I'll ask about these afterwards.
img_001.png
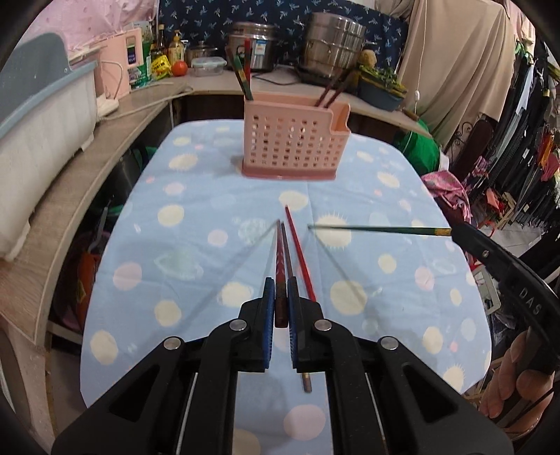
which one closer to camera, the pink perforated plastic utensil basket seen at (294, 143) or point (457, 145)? The pink perforated plastic utensil basket seen at (294, 143).
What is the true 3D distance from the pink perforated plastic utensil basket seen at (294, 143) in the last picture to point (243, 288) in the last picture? Approximately 9.5 in.
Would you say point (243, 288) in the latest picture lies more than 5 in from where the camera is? Yep.
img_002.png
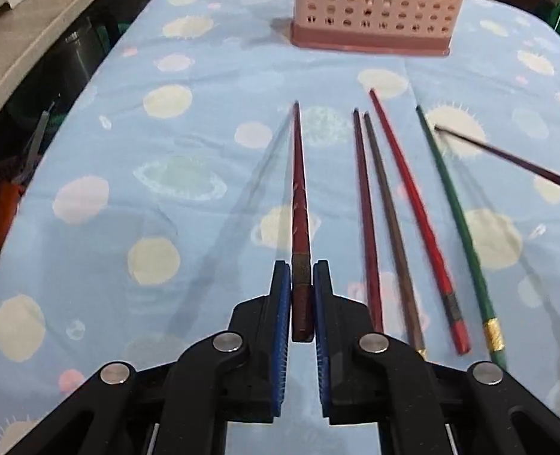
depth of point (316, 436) Approximately 6.9 in.
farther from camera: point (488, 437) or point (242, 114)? Point (242, 114).
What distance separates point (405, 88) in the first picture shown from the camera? Approximately 27.7 in.
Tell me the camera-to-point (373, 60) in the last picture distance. Approximately 13.5 in.
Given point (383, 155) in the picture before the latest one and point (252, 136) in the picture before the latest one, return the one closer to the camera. Point (252, 136) in the picture before the latest one.
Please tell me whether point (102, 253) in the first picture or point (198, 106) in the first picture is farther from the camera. Point (198, 106) in the first picture.
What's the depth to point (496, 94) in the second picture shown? Approximately 12.6 in.
